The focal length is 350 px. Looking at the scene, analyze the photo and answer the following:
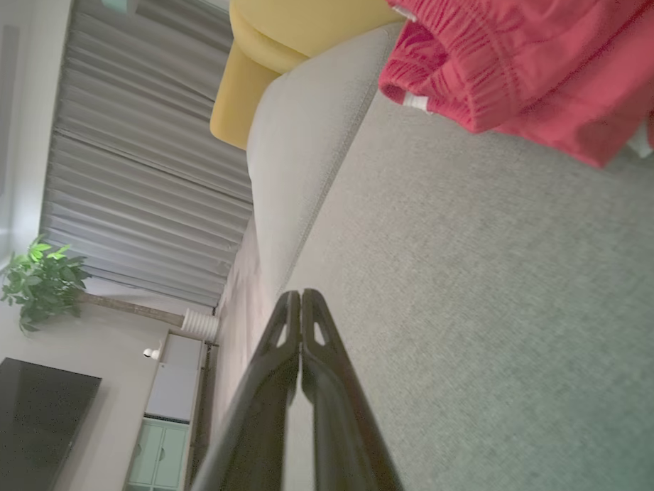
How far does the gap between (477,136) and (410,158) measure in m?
0.062

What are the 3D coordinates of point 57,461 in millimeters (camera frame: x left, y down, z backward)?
(1683, 1346, -1905)

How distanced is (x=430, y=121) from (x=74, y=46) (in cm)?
391.9

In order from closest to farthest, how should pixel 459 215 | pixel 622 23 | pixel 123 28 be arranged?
1. pixel 622 23
2. pixel 459 215
3. pixel 123 28

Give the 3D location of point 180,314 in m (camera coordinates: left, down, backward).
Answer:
(1.608, 0.752, -3.663)

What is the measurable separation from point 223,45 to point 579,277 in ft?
12.360

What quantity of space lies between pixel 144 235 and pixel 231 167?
1.247 meters

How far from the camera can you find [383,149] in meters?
0.312

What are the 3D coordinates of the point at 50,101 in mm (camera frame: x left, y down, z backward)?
(2466, -1290, -2964)

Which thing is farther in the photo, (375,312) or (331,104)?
(331,104)

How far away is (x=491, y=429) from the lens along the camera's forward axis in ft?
0.470

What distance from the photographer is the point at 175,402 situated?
7.882ft

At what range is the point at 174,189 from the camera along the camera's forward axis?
11.944 ft

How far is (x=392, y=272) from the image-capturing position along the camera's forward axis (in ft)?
0.759

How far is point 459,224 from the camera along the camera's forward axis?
0.194 meters

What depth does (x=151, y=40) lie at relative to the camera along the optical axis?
3.092 meters

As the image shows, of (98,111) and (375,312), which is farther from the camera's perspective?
(98,111)

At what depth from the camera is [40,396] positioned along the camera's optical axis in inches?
86.97

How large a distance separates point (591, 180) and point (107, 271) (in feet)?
14.783

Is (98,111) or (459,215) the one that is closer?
(459,215)

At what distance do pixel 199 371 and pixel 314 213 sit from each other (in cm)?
265.3

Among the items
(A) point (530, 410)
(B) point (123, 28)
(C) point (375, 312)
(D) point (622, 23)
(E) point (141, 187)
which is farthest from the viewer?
(E) point (141, 187)

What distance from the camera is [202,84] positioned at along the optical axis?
333.2 cm
